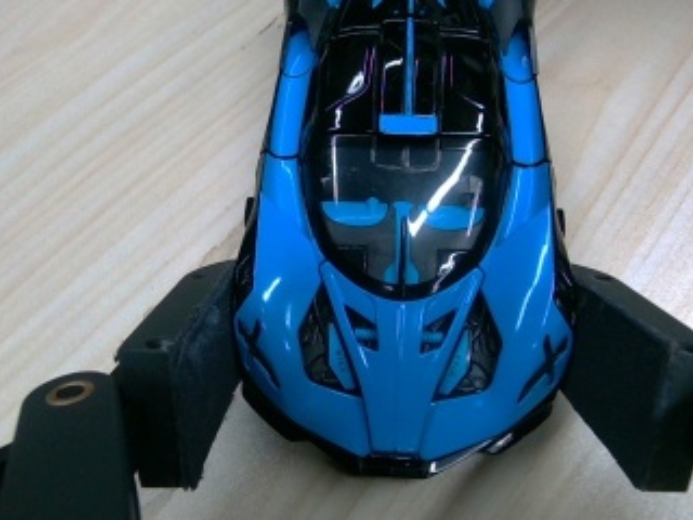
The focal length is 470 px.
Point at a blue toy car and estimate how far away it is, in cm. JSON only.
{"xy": [401, 302], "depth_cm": 8.1}
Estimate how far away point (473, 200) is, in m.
0.086
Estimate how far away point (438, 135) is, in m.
0.088
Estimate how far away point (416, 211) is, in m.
0.085
